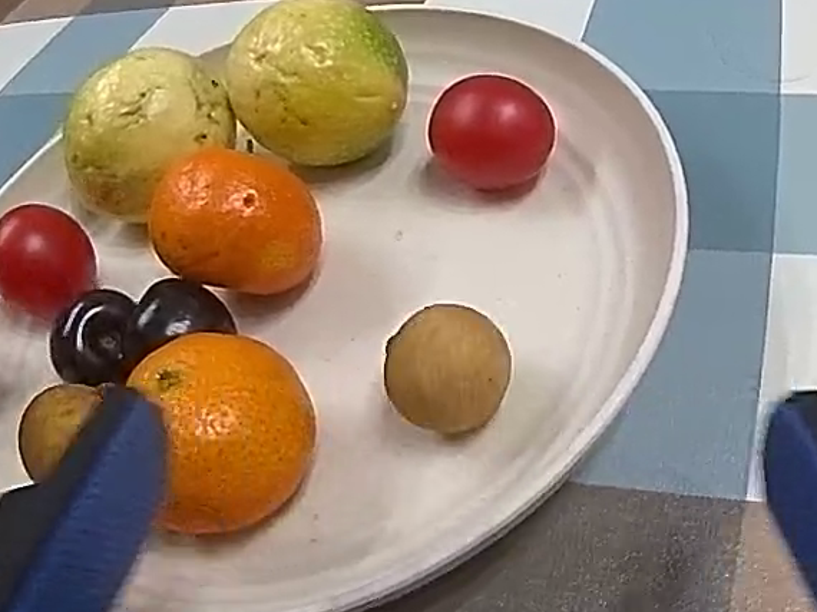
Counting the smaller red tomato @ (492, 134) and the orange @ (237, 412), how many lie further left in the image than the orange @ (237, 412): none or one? none
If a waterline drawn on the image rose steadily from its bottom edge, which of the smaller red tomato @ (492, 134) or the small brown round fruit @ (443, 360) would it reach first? the small brown round fruit
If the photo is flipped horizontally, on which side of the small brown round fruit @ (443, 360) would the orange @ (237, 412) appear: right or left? right
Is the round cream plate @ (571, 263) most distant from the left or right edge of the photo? left
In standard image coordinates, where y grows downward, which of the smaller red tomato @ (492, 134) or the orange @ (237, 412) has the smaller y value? the smaller red tomato
